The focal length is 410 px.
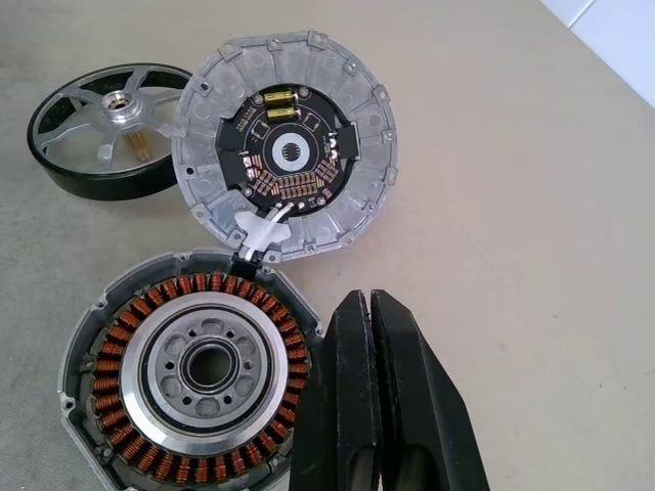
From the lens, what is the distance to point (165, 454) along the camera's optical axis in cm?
13.4

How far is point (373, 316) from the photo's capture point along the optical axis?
0.088 m

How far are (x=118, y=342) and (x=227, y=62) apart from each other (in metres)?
0.112

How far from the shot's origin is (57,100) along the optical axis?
200 millimetres

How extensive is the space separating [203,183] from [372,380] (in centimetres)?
11.7

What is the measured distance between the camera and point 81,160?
0.191m

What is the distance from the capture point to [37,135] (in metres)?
0.181

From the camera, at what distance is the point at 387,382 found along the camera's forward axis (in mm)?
70

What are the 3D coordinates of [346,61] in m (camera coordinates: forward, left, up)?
(0.163, -0.010, 0.075)

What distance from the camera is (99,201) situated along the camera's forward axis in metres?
0.177

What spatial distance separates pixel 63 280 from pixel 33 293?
12 mm

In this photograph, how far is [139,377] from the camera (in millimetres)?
140

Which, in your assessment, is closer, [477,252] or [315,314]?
[315,314]

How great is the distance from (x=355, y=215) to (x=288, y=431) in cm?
9.2

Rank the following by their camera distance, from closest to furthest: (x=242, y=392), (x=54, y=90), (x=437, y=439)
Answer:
(x=437, y=439) < (x=242, y=392) < (x=54, y=90)

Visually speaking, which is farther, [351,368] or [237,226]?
[237,226]

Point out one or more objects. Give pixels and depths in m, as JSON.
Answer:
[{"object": "motor housing", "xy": [189, 384], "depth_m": 0.145}]

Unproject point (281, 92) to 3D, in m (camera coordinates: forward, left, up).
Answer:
(0.162, 0.016, 0.061)
